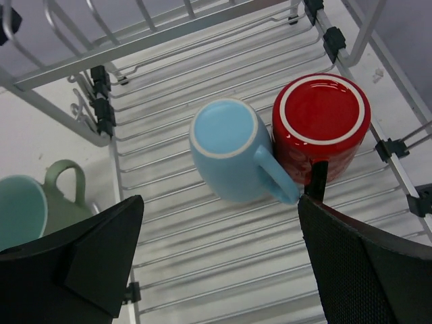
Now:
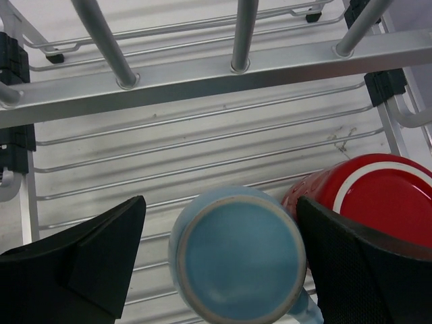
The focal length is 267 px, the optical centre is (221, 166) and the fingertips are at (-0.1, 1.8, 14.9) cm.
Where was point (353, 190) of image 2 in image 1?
[289, 97]
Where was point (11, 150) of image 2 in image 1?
[104, 121]
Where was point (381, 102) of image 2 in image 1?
[335, 58]
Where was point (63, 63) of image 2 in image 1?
[128, 83]
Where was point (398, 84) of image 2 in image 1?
[339, 41]
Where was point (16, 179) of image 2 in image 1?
[107, 136]
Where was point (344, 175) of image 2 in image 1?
[284, 90]
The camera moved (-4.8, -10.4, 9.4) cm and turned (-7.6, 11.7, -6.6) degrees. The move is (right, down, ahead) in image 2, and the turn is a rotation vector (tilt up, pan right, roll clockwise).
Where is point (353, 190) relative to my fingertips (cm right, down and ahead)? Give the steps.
Match in image 1: (289, 97)
Lens distortion: small
With the camera's turn undone = (289, 97) rotated by (7.6, -11.7, 6.6) degrees = (244, 66)
Shift in y = 66 − 190 = -124 px
Pixels from centre = 66 − 166 = -100 px
Depth = (focal length × move down − pixels from centre × move ahead) / shift = (267 × (-10.4) − (-100) × 9.4) / (-124) = (-2776.8 − (-940)) / (-124) = -1836.8 / (-124) = 14.8 cm
Right of the camera = (x − centre x) × depth / focal length = (353 − 221) × 14.8 / 267 = 7.3 cm
Down from the camera = (y − centre y) × depth / focal length = (190 − 166) × 14.8 / 267 = 1.3 cm
Offset = (right, down, depth) − fingertips = (7.3, 1.3, 14.8) − (-0.1, 1.8, 14.9) = (7.4, -0.5, -0.1) cm
Is that point where the fingertips would close? no
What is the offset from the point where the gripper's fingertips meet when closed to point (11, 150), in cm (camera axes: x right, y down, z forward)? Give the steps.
Match in image 1: (104, 121)
Lens distortion: small
With the camera's turn undone = (104, 121) rotated by (7.6, -11.7, 6.6) degrees = (35, 56)
Shift in y = 56 − 150 = -94 px
Pixels from centre = 56 − 166 = -110 px
Depth = (focal length × move down − pixels from centre × move ahead) / shift = (267 × (-10.4) − (-110) × 9.4) / (-94) = (-2776.8 − (-1034)) / (-94) = -1742.8 / (-94) = 18.5 cm
Right of the camera ≈ -14.8 cm
Down from the camera ≈ -1.1 cm
Offset = (right, down, depth) − fingertips = (-14.8, -1.1, 18.5) − (-0.1, 1.8, 14.9) = (-14.7, -2.9, 3.6) cm
Is that point where the fingertips would close? no
